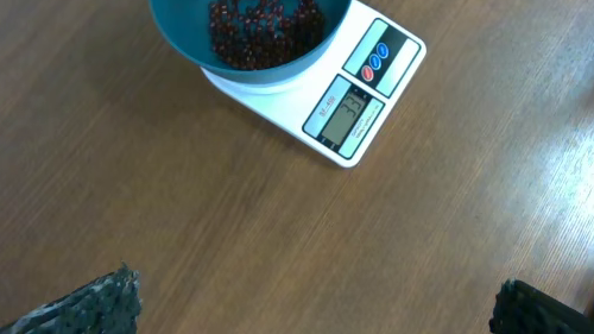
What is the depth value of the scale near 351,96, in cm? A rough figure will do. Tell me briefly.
About 37 centimeters.
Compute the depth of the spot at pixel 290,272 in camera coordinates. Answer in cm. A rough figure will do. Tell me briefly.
Roughly 36 centimeters.
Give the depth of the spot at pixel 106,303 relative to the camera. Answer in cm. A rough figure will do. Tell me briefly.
About 8 centimeters from the camera.
